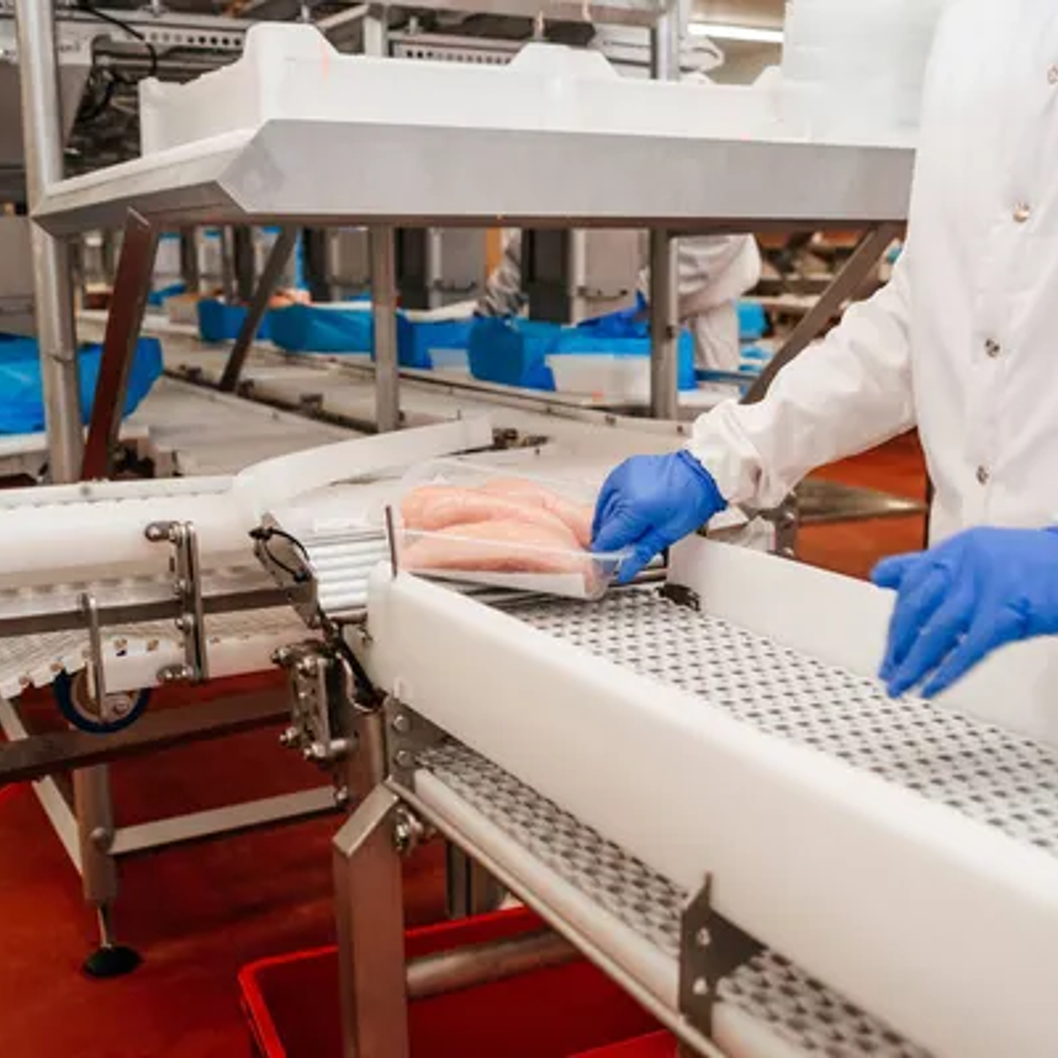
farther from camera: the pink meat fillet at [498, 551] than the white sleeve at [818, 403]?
no
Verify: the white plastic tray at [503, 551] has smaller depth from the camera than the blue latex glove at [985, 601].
no
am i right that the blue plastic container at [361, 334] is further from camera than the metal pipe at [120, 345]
yes
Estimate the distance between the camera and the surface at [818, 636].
5.5 feet
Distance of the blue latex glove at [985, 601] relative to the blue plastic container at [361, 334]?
11.7 feet
